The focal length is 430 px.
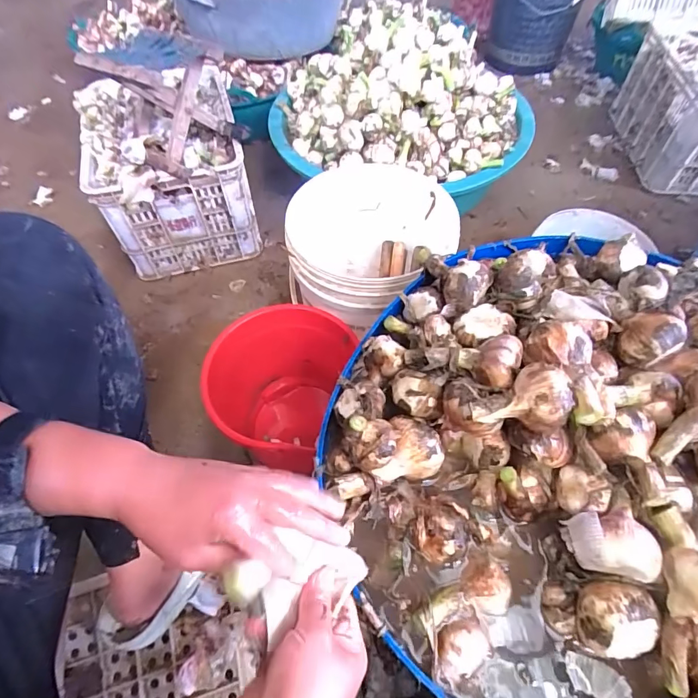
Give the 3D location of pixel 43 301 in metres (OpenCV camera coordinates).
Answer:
(-0.243, -0.037, 0.340)

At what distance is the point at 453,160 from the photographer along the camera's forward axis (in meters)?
1.108

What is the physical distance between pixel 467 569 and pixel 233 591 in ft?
0.775

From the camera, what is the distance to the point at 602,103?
1.595 m

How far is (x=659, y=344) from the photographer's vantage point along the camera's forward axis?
42.6 centimetres

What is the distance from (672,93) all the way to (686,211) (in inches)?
13.36

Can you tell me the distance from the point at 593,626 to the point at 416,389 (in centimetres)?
24.6

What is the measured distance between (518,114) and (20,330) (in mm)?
1285

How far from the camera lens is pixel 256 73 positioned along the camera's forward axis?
152.1cm

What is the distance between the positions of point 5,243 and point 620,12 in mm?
1899

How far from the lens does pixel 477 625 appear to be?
0.378 m

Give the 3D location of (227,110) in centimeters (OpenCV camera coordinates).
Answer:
(-34.0, -66.8, 120.0)

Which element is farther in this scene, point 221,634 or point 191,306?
point 191,306

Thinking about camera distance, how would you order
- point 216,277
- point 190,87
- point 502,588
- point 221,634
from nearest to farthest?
point 502,588, point 221,634, point 190,87, point 216,277

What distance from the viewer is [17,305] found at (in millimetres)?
332

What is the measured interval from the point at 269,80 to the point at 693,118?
4.281ft

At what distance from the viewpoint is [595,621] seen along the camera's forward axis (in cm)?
34.2

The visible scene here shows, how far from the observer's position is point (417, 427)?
0.439 metres

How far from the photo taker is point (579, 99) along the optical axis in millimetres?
1521

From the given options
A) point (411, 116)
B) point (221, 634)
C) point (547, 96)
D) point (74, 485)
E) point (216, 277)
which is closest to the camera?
point (74, 485)

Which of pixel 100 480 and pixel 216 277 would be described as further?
pixel 216 277

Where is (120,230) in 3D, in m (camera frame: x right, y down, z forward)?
(-0.573, -0.297, 1.072)
